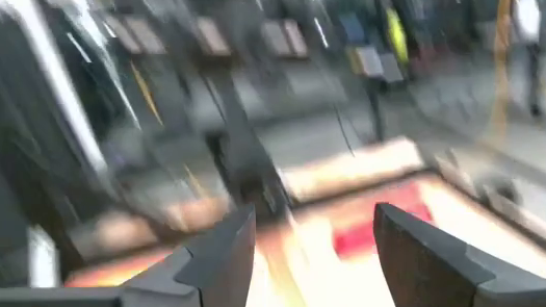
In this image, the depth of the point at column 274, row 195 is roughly 66.0 centimetres.
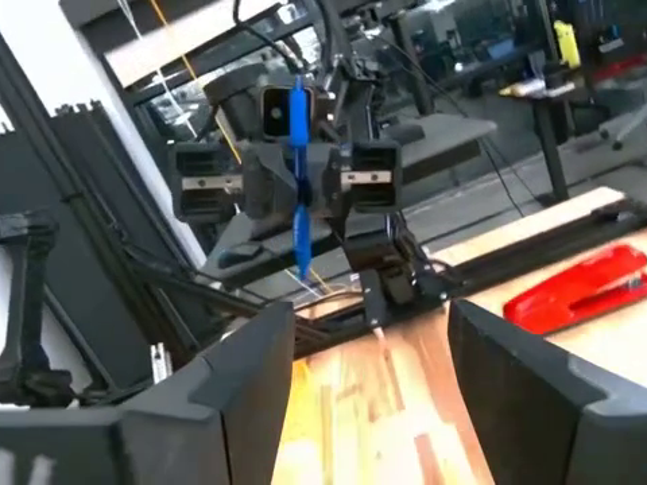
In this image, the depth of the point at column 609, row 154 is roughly 303.5 centimetres.
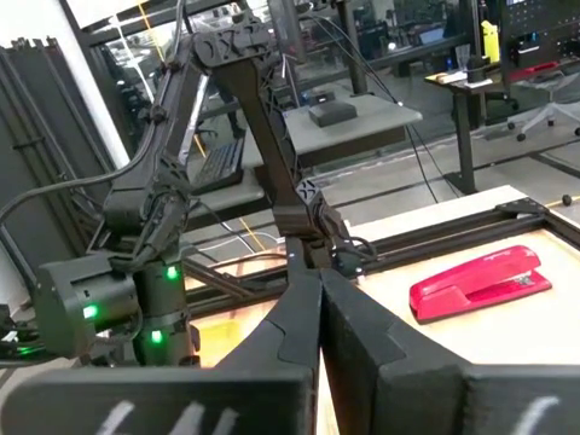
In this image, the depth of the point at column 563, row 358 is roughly 41.6 centimetres.
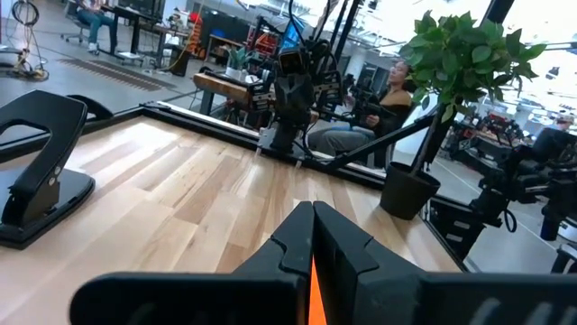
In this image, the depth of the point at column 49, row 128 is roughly 32.7 centimetres.
